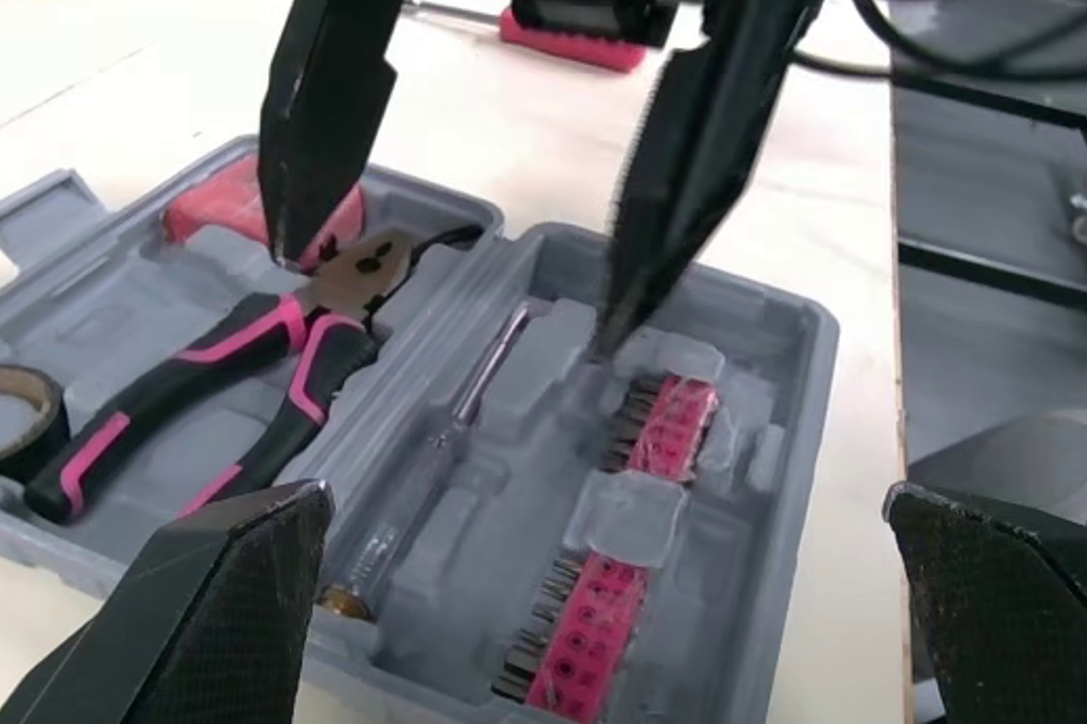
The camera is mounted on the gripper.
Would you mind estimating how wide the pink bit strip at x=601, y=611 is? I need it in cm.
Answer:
1.7 centimetres
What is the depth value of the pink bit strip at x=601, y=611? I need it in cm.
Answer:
20.0 centimetres
